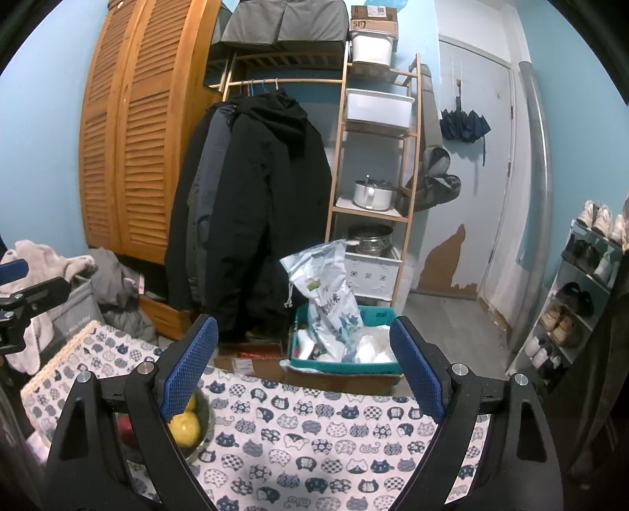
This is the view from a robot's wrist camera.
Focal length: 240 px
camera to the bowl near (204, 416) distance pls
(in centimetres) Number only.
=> 35.9
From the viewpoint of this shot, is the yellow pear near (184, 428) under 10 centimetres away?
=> no
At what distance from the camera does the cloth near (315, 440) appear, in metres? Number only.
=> 0.377
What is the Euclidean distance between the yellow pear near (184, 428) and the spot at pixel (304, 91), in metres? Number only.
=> 1.259
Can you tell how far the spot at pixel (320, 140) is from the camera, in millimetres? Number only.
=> 960
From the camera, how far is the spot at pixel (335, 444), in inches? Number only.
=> 14.6
